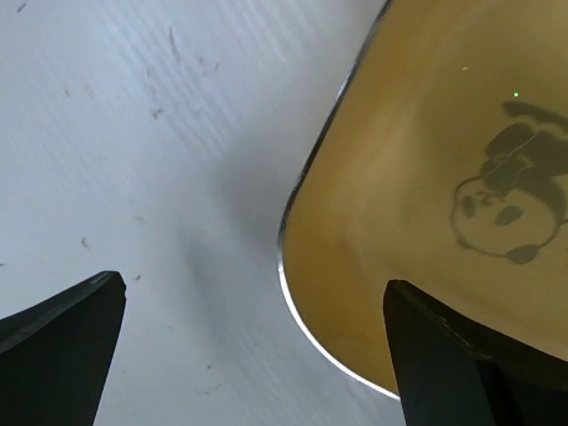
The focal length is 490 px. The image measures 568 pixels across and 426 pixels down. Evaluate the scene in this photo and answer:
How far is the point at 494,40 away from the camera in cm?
13.7

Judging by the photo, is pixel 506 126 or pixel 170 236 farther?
pixel 170 236

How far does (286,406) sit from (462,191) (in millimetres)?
121

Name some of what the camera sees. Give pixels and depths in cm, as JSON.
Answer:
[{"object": "dish", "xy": [471, 128], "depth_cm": 14.7}]

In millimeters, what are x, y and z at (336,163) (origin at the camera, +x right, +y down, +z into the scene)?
(16, -16, 156)

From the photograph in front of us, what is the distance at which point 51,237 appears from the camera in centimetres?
20.3

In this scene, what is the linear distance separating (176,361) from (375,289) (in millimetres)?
100

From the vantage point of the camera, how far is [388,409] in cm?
20.0

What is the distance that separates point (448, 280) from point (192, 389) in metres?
0.13

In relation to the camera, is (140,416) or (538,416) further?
(140,416)

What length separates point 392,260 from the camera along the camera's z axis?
0.17 meters

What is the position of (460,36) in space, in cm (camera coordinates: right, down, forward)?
(4.8, -4.8, 13.7)

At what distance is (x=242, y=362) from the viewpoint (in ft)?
0.68

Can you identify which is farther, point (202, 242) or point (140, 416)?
point (140, 416)

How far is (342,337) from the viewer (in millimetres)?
156

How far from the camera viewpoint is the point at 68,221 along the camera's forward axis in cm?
19.7

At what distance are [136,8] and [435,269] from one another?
0.426ft

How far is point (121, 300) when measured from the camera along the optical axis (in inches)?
5.87
